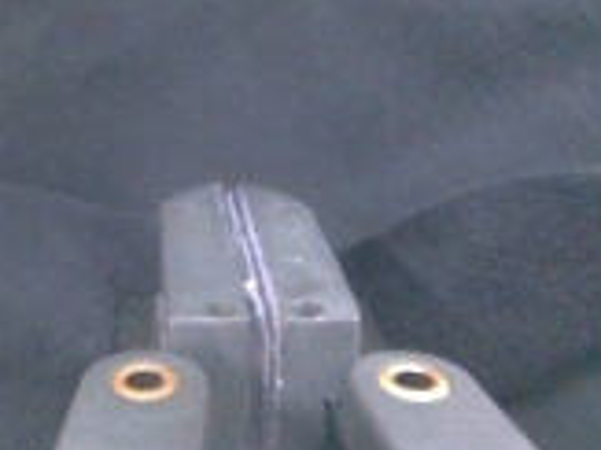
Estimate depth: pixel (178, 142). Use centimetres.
Somewhere near 15.0 cm.
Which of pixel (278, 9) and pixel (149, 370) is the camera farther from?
It's pixel (278, 9).
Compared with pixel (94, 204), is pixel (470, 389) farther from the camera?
no
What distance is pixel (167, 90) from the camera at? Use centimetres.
Maybe 15.9 cm.
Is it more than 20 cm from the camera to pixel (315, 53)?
no
